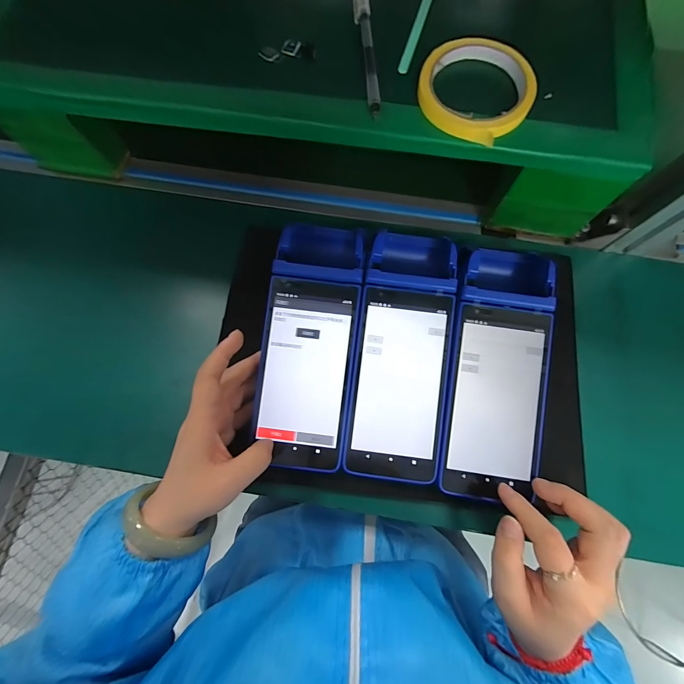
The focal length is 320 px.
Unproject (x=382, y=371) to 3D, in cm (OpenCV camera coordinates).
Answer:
(3.6, 2.7, 27.5)

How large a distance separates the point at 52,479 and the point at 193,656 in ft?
1.129

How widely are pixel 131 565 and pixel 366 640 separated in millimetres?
167

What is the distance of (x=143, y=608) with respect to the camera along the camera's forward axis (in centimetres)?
22.1

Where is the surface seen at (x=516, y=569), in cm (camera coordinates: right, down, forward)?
(11.8, 15.3, 20.7)

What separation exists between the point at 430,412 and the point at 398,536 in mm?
167

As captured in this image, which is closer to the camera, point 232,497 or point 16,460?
point 232,497

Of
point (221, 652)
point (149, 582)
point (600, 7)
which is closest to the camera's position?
point (221, 652)

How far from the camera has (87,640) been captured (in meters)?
0.203

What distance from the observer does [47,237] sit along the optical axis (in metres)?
1.372

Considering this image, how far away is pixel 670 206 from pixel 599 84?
0.120m

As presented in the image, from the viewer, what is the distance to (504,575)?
210 millimetres

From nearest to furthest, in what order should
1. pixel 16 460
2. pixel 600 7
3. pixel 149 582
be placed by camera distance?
pixel 149 582
pixel 600 7
pixel 16 460

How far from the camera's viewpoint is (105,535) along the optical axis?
23.8cm

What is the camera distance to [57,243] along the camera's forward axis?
1.391 metres

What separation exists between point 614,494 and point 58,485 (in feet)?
2.434

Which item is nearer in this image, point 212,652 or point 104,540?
point 212,652

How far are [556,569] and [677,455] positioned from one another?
354 mm

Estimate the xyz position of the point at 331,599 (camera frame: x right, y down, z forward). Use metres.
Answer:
(-0.007, 0.184, 0.223)

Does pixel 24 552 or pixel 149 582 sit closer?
pixel 149 582

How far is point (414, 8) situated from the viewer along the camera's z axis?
0.932 feet

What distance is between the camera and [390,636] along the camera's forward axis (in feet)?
0.661

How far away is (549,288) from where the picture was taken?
0.272m
